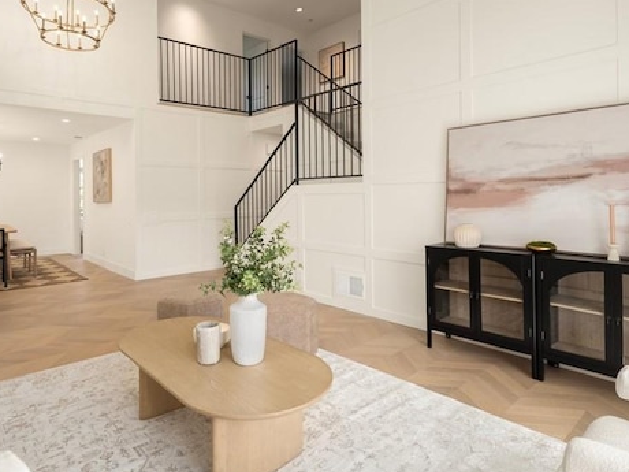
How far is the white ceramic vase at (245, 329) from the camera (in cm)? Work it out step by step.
Endpoints: (249, 294), (248, 366)
Real size ≈ 35.9 cm
Apparent size = sqrt((249 - 248)^2 + (366 - 294)^2) = 72 px
Focal length ≈ 410 px
Depth = focal length * real size / apparent size = 410 * 35.9 / 72 = 204.4 cm
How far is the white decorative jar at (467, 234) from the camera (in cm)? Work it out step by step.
Endpoints: (453, 236), (481, 236)
Real size ≈ 23.5 cm
Apparent size = 481 - 453 = 28 px
Depth = focal length * real size / apparent size = 410 * 23.5 / 28 = 344.1 cm
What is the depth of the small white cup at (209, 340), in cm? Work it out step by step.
Endpoints: (211, 320), (211, 365)
Real size ≈ 22.5 cm
Apparent size = 365 - 320 = 45 px
Depth = focal length * real size / apparent size = 410 * 22.5 / 45 = 205.0 cm
